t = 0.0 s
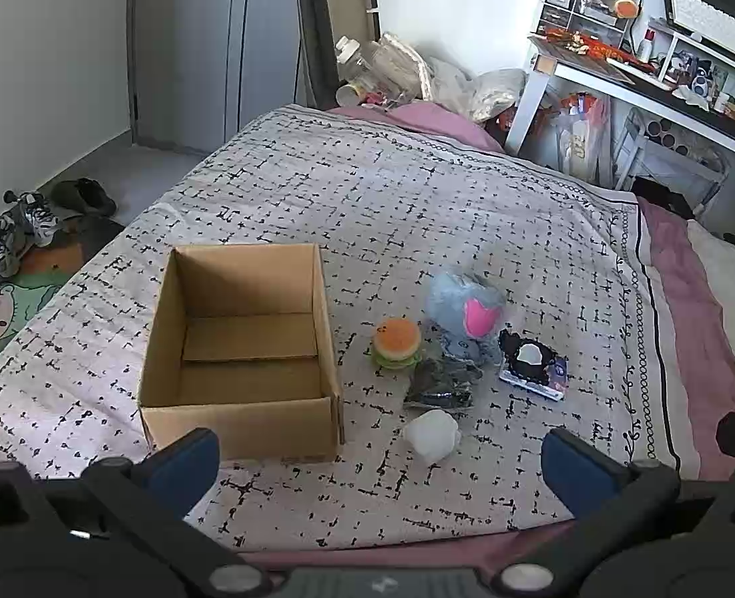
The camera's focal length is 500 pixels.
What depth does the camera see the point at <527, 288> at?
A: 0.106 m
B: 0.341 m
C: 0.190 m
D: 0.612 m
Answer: D: 0.612 m
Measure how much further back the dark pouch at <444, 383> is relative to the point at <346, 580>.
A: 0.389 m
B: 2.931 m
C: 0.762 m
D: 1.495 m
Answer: A: 0.389 m
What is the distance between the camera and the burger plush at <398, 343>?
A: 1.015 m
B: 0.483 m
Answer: B: 0.483 m
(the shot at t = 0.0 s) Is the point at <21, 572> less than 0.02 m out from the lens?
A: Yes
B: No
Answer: B: No
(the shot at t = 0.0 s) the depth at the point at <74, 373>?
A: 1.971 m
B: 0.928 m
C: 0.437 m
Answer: C: 0.437 m
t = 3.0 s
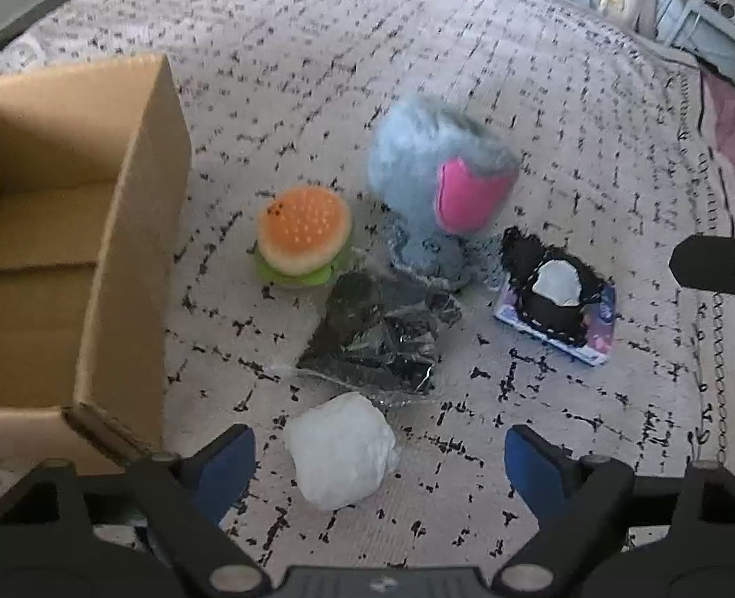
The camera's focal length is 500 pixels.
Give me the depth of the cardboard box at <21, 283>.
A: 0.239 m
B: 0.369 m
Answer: A: 0.239 m
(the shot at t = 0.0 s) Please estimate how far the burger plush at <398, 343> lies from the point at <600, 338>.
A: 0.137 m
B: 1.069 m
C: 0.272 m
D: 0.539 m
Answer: C: 0.272 m
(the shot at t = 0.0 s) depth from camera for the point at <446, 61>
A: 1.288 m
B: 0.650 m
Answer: A: 1.288 m
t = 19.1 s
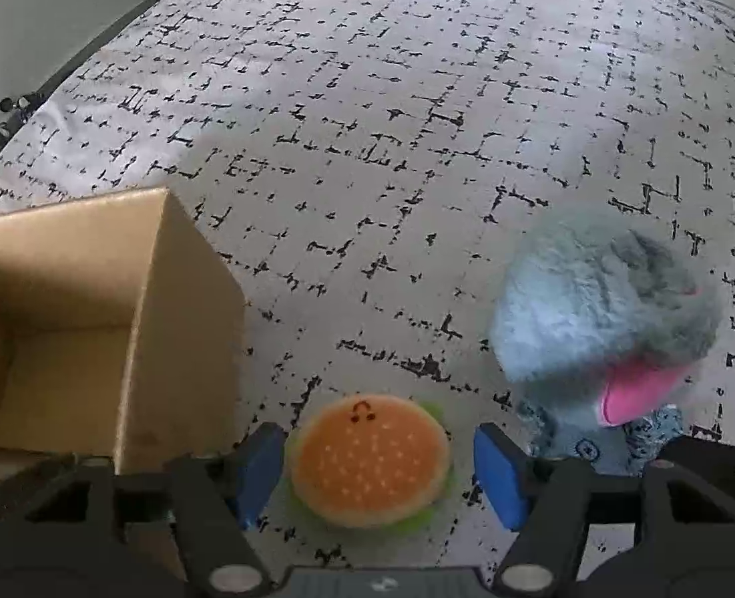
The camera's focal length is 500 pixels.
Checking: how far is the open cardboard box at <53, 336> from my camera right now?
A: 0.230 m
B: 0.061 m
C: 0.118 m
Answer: A: 0.230 m
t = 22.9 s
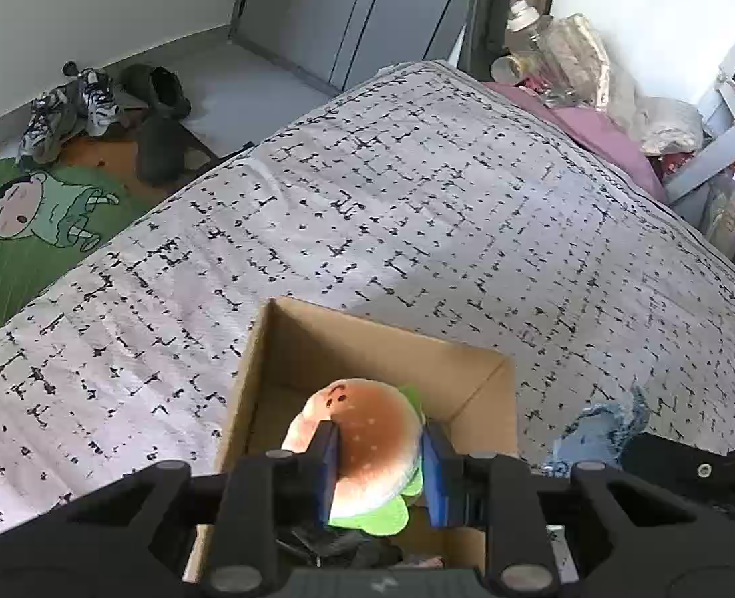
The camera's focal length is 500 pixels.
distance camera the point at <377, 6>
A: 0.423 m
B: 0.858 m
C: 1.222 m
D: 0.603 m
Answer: C: 1.222 m
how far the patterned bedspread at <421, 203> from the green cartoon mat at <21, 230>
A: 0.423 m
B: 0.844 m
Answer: B: 0.844 m
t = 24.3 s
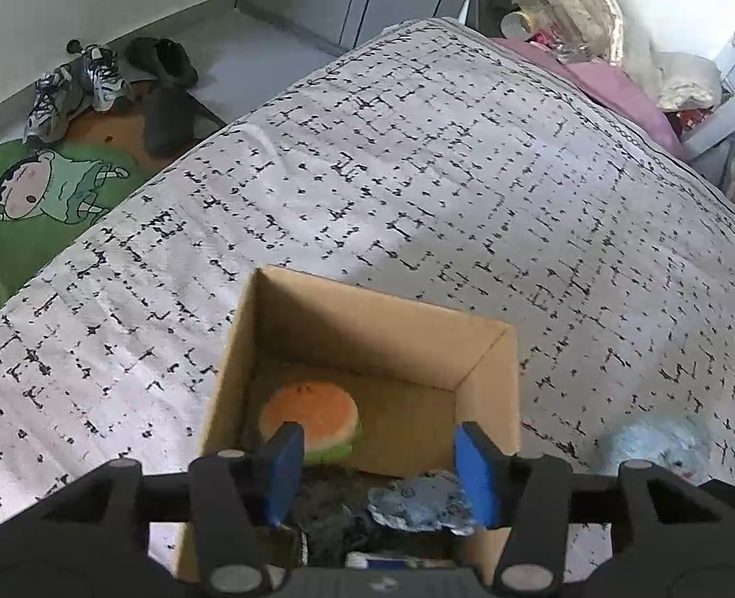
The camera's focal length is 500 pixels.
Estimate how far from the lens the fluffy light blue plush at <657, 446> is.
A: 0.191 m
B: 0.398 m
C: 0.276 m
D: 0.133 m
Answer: C: 0.276 m
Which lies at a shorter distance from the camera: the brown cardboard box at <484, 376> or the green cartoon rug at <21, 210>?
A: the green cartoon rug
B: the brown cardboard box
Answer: B: the brown cardboard box
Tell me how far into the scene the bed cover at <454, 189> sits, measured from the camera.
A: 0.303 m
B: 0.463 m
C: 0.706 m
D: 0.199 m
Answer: B: 0.463 m
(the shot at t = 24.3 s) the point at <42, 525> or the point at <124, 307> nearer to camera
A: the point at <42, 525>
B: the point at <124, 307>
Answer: A: the point at <42, 525>
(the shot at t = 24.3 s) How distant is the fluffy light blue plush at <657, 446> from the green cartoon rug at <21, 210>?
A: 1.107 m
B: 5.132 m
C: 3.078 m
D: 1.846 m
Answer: A: 1.107 m
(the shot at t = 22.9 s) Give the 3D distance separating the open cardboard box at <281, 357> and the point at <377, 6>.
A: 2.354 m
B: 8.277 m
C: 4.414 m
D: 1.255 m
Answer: D: 1.255 m
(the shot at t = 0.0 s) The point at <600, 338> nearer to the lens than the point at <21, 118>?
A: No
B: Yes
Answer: B: Yes
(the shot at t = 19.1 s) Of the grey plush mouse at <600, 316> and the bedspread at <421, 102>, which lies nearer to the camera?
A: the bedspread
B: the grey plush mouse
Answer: B: the grey plush mouse
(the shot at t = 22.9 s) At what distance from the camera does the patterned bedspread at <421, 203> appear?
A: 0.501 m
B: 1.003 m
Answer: A: 0.501 m
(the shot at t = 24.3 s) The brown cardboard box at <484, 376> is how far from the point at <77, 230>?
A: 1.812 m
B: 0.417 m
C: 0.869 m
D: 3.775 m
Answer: C: 0.869 m
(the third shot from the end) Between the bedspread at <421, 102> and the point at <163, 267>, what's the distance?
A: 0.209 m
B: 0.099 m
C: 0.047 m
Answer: A: 0.209 m
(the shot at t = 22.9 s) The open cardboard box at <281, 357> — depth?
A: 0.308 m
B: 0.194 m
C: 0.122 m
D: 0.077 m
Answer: A: 0.308 m
